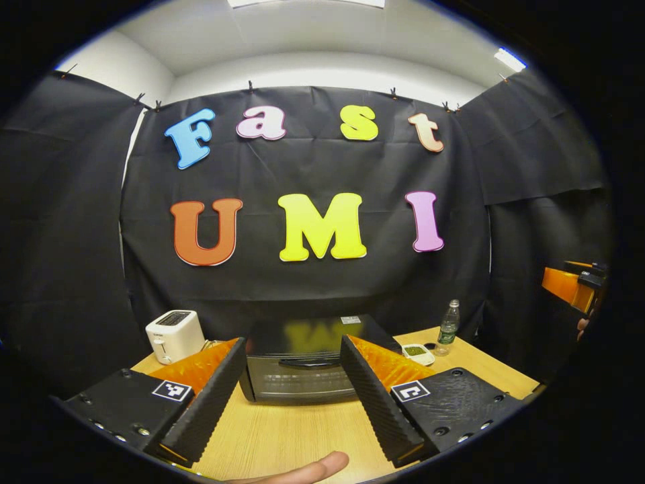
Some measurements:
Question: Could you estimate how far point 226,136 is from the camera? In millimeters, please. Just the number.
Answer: 796

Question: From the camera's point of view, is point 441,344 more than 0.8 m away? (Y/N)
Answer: N.

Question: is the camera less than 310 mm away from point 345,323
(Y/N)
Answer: N.

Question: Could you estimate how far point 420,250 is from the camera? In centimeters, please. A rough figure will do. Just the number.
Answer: 83

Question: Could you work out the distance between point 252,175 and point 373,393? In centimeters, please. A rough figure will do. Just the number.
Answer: 89

